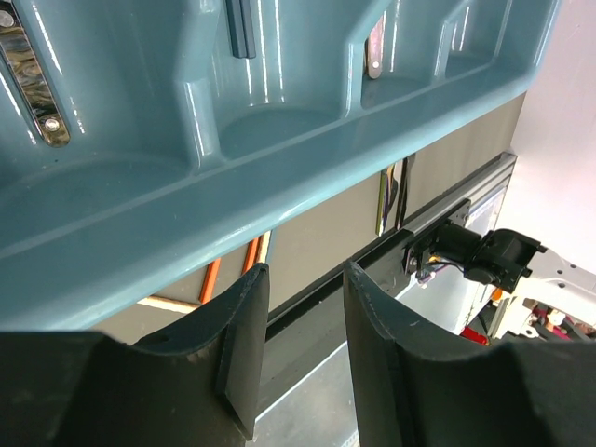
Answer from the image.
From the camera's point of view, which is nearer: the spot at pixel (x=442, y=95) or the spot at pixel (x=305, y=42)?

The spot at pixel (x=305, y=42)

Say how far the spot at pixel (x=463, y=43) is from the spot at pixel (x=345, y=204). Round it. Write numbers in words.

Twenty-two centimetres

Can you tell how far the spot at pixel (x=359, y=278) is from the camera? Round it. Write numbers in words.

Twelve centimetres

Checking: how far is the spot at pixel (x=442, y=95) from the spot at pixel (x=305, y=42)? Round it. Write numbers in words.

Fourteen centimetres

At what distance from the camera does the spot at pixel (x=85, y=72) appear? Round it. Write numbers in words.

Eighteen centimetres

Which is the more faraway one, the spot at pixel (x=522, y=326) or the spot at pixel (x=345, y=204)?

The spot at pixel (x=522, y=326)

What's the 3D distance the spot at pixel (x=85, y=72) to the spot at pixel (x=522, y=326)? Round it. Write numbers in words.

One hundred seventy-two centimetres

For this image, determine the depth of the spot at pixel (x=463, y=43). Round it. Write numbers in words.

Forty centimetres

